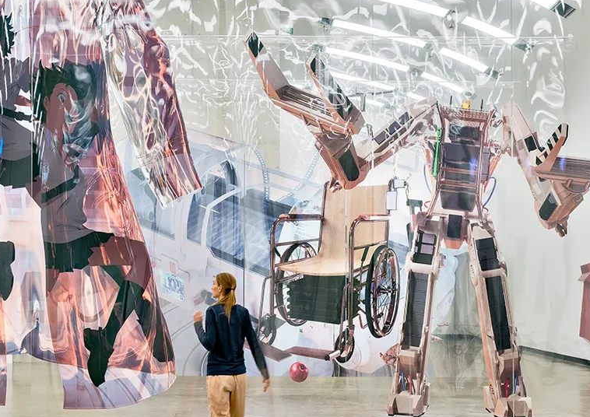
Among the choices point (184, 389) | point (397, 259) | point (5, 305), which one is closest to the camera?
point (5, 305)

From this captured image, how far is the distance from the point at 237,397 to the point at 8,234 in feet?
5.26

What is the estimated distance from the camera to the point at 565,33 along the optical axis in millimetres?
5409

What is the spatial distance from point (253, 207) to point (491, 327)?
1.74 m

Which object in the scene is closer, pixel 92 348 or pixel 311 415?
pixel 92 348

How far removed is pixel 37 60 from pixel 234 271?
179 centimetres

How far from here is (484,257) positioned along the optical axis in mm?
5445

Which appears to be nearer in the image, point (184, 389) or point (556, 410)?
point (556, 410)

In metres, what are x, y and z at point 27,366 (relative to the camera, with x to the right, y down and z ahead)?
(-1.56, 0.92, 4.91)

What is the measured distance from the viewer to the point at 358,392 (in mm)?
6298

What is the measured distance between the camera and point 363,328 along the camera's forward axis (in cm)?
572

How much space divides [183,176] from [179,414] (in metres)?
2.01

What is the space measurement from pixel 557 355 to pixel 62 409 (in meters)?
3.24

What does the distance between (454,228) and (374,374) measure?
120 cm

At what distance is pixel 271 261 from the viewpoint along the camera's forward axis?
5706 mm

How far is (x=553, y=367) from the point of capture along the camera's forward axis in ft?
18.0

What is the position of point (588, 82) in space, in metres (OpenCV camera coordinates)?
(1.87, -0.80, 5.30)

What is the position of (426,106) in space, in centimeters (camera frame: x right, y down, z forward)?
(87, -68, 551)

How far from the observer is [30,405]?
495 cm

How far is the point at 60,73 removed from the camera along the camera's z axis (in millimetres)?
4771

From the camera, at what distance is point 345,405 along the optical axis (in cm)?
636

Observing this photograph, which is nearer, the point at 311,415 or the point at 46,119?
the point at 46,119

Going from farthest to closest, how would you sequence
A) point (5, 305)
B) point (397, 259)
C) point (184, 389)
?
point (184, 389)
point (397, 259)
point (5, 305)
